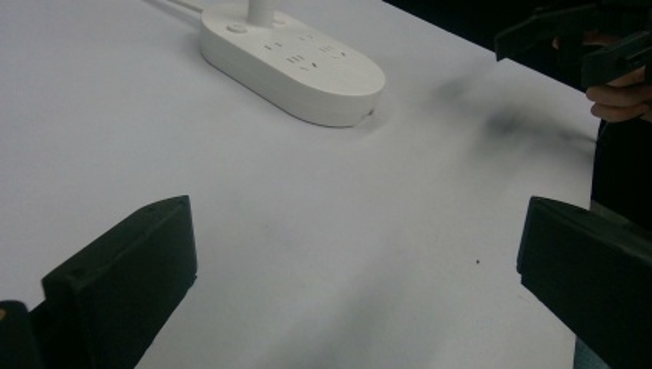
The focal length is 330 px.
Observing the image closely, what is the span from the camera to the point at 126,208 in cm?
17.1

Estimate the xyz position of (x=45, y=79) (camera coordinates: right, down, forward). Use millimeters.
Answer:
(-191, -72, 225)

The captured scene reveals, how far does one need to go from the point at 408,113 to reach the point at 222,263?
8.90 inches

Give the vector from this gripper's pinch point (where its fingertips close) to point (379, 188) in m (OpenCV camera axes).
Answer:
(0.027, -0.005, 0.116)

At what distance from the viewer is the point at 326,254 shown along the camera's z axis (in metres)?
0.18

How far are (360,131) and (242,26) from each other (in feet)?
0.44

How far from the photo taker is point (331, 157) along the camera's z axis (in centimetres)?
24.1

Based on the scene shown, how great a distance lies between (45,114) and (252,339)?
188mm

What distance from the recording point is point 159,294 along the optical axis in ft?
0.23

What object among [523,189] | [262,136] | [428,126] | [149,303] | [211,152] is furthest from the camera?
[428,126]

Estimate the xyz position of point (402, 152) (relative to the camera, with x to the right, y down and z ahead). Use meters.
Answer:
(0.061, -0.025, 0.267)

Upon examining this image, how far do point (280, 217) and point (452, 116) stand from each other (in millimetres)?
225

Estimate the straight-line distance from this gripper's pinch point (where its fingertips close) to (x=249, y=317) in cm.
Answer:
7.6

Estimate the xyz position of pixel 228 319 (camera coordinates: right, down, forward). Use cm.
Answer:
(-4.3, 5.9, 14.5)

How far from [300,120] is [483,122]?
0.20m

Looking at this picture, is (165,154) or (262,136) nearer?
(165,154)

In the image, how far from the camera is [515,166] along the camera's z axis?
0.968 feet

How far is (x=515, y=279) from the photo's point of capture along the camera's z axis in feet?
0.66

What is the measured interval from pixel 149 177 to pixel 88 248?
14.0 centimetres

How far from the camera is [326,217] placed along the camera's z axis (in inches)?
7.88

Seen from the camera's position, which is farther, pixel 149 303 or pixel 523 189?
pixel 523 189

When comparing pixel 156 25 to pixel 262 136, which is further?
pixel 156 25

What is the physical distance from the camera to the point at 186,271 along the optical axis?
0.08m

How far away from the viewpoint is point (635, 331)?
61 millimetres

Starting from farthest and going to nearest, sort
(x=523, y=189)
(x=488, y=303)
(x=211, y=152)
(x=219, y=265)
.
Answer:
(x=523, y=189) > (x=211, y=152) > (x=488, y=303) > (x=219, y=265)

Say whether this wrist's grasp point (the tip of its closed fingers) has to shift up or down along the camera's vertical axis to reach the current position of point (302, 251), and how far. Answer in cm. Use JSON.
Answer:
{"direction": "down", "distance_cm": 2.8}

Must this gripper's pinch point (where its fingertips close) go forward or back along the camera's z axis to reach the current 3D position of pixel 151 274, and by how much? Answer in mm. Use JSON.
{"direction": "back", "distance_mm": 45}
